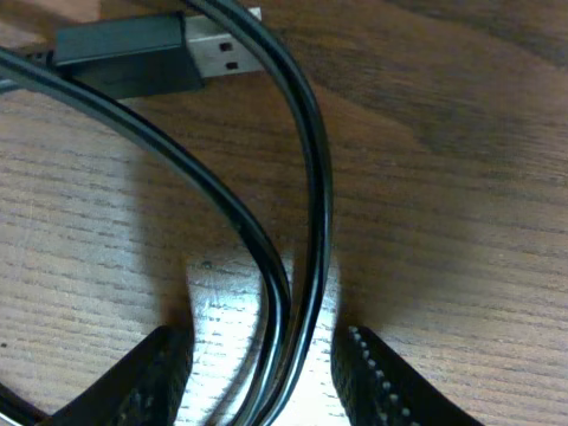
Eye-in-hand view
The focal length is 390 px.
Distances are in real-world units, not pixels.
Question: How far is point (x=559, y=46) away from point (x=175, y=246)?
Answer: around 8.6 centimetres

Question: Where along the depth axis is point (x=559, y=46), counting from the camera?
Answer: around 7.4 centimetres

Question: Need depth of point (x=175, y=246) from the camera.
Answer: around 8.5 centimetres

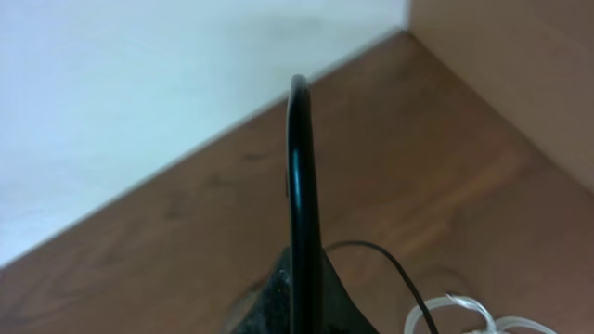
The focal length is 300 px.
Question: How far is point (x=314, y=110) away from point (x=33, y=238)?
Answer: around 55.8 centimetres

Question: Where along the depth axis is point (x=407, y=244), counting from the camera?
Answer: around 43.3 centimetres

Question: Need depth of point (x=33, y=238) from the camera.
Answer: around 53.8 centimetres

